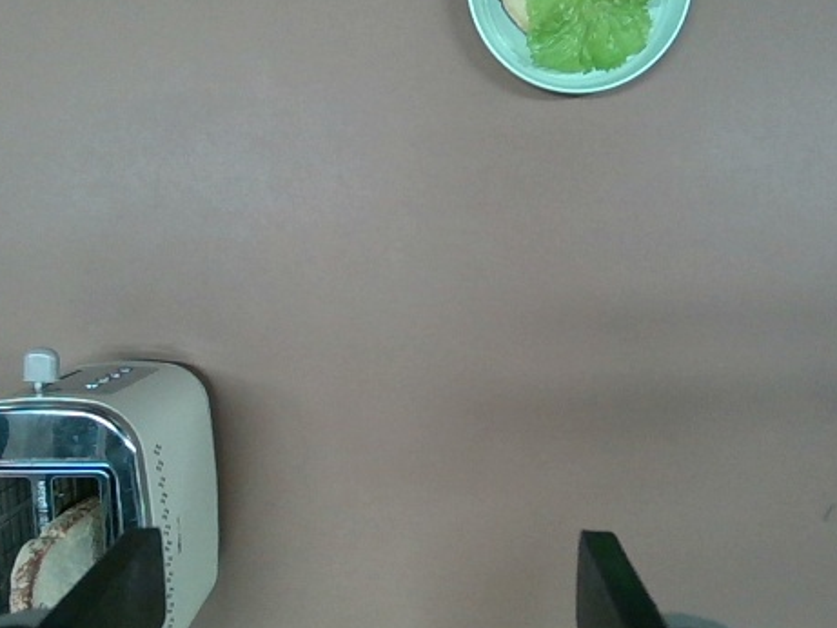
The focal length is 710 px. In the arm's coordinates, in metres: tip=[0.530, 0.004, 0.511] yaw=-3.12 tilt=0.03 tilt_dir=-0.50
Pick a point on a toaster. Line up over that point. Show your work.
Toaster: pixel (108, 440)
Where the gripper would land: (419, 333)
Error right in the image ≈ -0.226 m
Error up in the image ≈ -0.055 m
Image right, in the arm's axes = (cos(yaw), sin(yaw)) = (cos(-3.12), sin(-3.12)) = (-1.000, -0.022)
Image up, in the arm's axes = (-sin(yaw), cos(yaw)) = (0.022, -1.000)
Move = error right × image right + error up × image up = -0.226 × (-1.000, -0.022) + (-0.055) × (0.022, -1.000) = (0.225, 0.060) m
Goal = tip + move = (0.530, 0.004) + (0.225, 0.060) = (0.755, 0.064) m
Distance to move = √(0.225² + 0.060²) = 0.233 m
Lined up before moving (within 0.02 m)? 0.233 ≥ 0.02, so no
